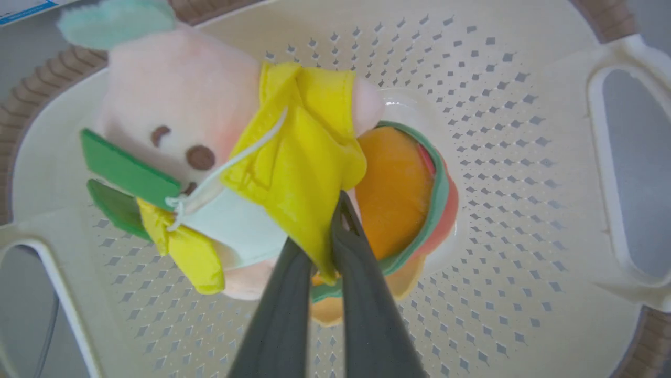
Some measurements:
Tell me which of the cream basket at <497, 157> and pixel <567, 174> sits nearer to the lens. pixel <567, 174>
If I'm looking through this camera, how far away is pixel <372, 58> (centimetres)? around 17.3 centimetres
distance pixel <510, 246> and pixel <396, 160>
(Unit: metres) around 0.140 metres
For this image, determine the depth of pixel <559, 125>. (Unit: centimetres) around 13.4 centimetres
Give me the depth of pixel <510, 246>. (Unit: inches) around 7.7 inches
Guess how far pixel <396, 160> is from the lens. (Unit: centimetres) around 12.8 centimetres
